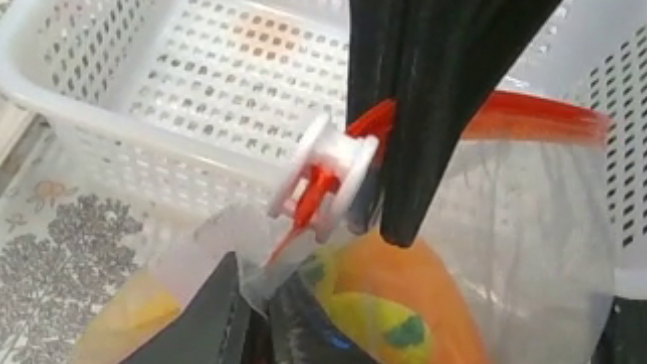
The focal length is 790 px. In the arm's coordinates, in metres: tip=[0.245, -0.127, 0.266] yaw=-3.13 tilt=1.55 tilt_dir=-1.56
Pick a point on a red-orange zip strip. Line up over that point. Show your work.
Red-orange zip strip: pixel (525, 115)
Spot straight below the gripper: (260, 273)
Offset right in the picture ≈ 0.067 m
Offset up in the picture ≈ 0.056 m
Picture right, in the arm's axes = (cos(yaw), sin(yaw)) = (cos(-3.13), sin(-3.13)) = (-1.000, -0.012)
Picture up, in the arm's axes = (-sin(yaw), cos(yaw)) = (0.012, -1.000)
Move = offset right · picture right + offset up · picture up = 0.067 · (-1.000, -0.012) + 0.056 · (0.012, -1.000) = (-0.066, -0.057) m
New position = tip + move = (0.245, -0.127) + (-0.066, -0.057) = (0.179, -0.184) m
Distance to move = √((-0.066)² + (-0.057)²) = 0.087 m
Already lined up (within 0.02 m)? 0.087 ≥ 0.02, so no
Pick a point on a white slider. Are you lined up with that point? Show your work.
White slider: pixel (320, 183)
Spot straight below the gripper: (260, 273)
Offset right in the picture ≈ 0.008 m
Offset up in the picture ≈ 0.007 m
Picture right, in the arm's axes = (cos(yaw), sin(yaw)) = (cos(-3.13), sin(-3.13)) = (-1.000, -0.012)
Picture up, in the arm's axes = (-sin(yaw), cos(yaw)) = (0.012, -1.000)
Move = offset right · picture right + offset up · picture up = 0.008 · (-1.000, -0.012) + 0.007 · (0.012, -1.000) = (-0.008, -0.007) m
New position = tip + move = (0.245, -0.127) + (-0.008, -0.007) = (0.237, -0.134) m
Distance to move = √((-0.008)² + (-0.007)²) = 0.011 m
Lined up (within 0.02 m)? 0.011 < 0.02, so yes
